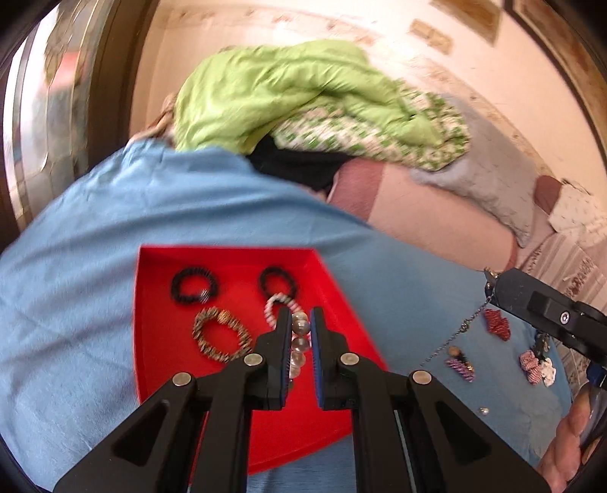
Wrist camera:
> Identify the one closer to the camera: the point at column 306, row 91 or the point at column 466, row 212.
the point at column 306, row 91
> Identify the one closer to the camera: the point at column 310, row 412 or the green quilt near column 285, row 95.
the point at column 310, row 412
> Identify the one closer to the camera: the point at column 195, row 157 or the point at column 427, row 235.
the point at column 195, row 157
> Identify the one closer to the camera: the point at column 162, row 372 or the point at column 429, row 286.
the point at column 162, row 372
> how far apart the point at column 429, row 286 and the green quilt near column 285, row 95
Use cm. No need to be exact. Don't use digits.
fifty-six centimetres
